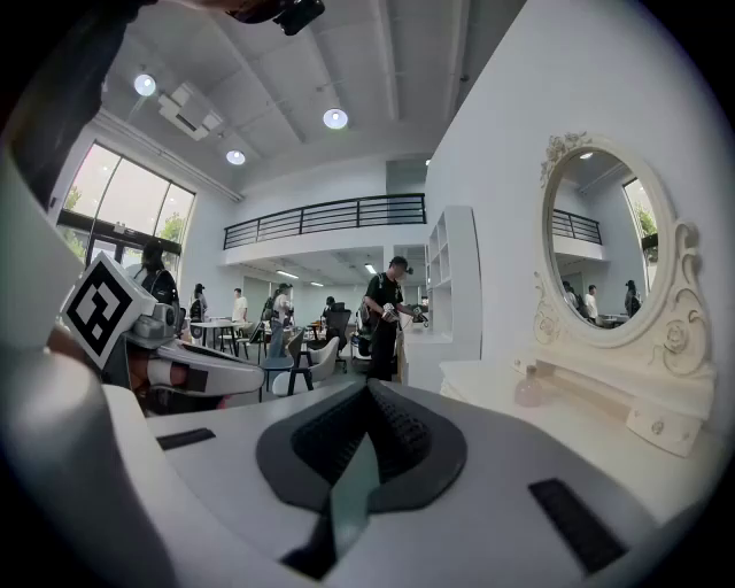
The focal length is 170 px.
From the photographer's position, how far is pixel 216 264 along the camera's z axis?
166.68 inches

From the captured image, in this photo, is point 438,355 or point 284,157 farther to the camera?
point 284,157

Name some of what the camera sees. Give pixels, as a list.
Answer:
- container (528, 391)

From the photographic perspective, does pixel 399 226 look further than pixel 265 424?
Yes

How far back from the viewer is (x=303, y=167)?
392.0 centimetres

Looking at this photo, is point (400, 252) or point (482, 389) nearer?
point (482, 389)

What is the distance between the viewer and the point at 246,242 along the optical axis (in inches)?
166.91

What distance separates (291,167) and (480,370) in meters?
5.846

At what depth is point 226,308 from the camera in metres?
4.595

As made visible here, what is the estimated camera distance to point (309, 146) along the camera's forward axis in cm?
382.0

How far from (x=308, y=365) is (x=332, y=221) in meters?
3.327

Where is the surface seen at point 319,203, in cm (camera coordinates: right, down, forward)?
(-119.8, -226.7, 386.4)

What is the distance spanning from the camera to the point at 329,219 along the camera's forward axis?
3797 mm

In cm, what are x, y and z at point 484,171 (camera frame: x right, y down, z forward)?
(81.1, -88.1, 93.5)

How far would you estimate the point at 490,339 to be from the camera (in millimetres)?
1029

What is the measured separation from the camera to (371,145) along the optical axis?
3581mm

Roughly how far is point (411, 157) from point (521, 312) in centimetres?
465.0

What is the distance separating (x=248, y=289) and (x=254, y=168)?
4.008m
